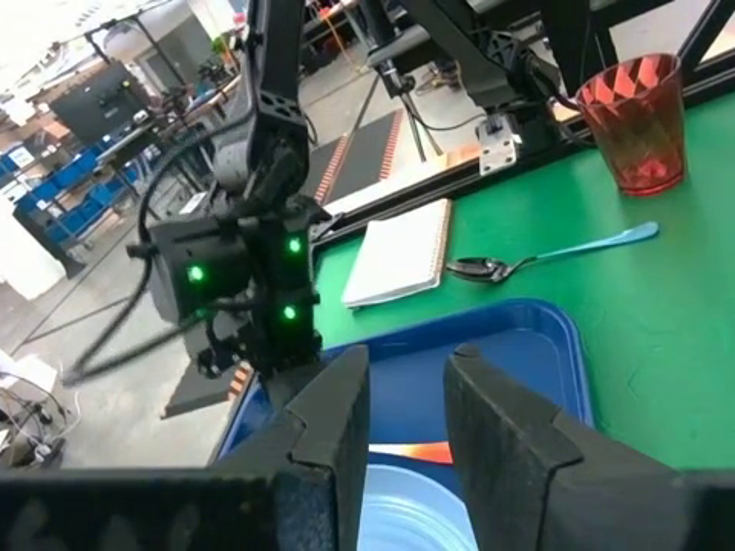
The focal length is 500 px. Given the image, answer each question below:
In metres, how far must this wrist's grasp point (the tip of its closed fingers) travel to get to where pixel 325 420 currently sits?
0.042

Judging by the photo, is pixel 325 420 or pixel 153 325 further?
pixel 153 325

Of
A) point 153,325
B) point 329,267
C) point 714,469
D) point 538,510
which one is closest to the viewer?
point 538,510

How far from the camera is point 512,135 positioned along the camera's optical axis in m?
0.718

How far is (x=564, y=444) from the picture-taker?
0.210 ft

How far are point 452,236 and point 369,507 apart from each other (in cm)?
39.0

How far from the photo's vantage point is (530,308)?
45.5cm

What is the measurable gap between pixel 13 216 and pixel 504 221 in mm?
5567

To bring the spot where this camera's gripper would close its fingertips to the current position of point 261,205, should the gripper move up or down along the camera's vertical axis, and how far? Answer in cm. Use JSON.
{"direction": "up", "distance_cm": 7.3}

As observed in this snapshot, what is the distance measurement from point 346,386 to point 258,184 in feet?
1.027

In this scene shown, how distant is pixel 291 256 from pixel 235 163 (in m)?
0.083

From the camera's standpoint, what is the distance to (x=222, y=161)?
38.7 cm

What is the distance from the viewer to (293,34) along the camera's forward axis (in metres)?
0.389

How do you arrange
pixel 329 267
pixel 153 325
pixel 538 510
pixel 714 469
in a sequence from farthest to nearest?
1. pixel 153 325
2. pixel 329 267
3. pixel 714 469
4. pixel 538 510

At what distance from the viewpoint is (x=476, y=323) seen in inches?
19.13

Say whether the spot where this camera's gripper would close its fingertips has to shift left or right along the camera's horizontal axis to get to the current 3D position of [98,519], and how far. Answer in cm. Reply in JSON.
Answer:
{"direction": "left", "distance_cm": 2.8}

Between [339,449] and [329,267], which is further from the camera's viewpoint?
[329,267]

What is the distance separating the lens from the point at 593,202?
57.0cm

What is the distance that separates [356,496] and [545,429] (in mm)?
35

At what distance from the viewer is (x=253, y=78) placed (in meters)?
0.381

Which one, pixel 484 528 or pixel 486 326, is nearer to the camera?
pixel 484 528

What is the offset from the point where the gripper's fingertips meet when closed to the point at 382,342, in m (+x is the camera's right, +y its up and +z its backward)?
(0.007, -0.051, -0.422)

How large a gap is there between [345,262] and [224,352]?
0.381m

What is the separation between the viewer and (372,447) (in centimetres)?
44.2

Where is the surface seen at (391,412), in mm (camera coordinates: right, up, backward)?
(22, -130, -470)

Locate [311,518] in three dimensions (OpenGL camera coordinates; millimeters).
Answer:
(-6, -24, -49)

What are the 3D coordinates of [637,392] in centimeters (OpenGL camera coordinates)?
(19.7, -8.6, -36.2)
